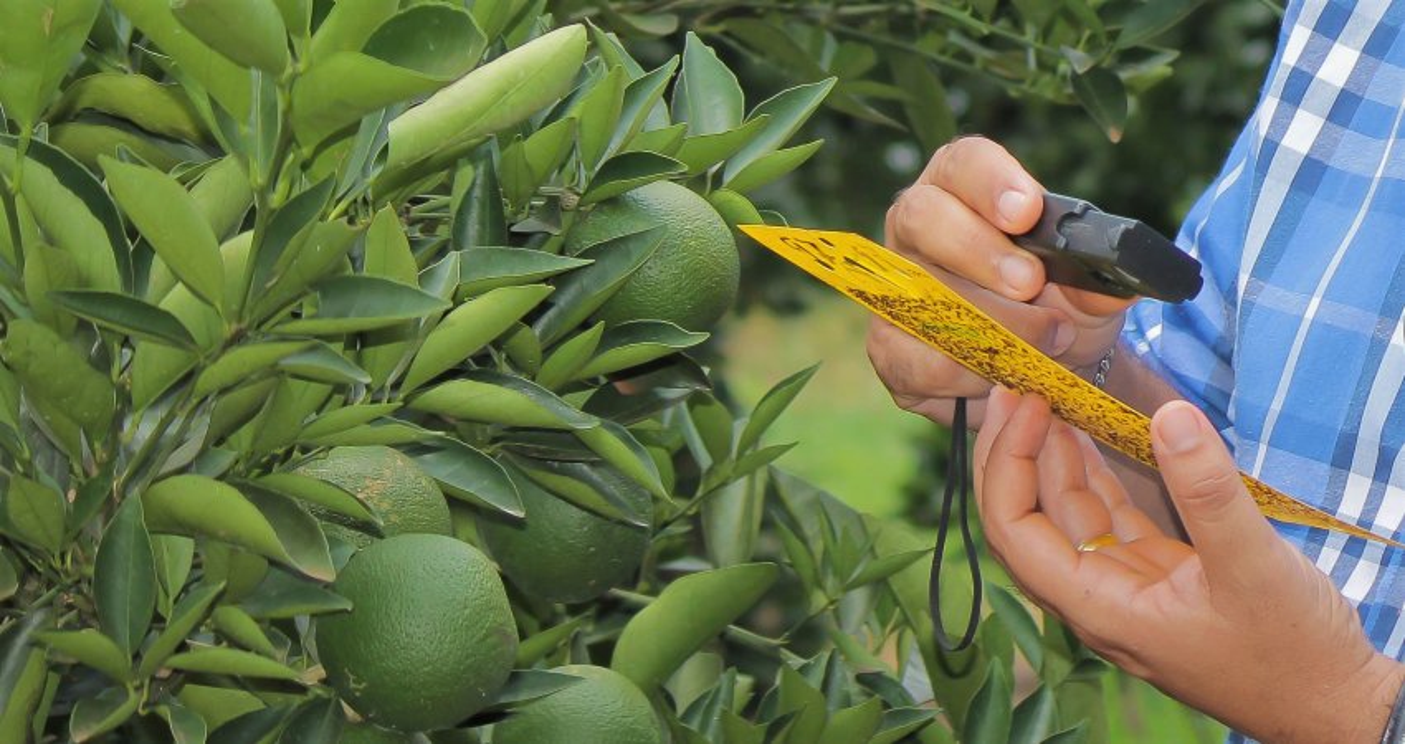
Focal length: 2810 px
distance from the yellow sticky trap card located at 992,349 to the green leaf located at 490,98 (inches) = 9.0
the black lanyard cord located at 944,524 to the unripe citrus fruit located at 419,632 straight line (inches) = 10.3
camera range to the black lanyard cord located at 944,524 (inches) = 44.2
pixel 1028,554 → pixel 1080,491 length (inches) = 2.2
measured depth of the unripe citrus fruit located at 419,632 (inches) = 37.3
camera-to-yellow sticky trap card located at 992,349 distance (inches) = 40.1
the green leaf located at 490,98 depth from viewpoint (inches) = 35.1
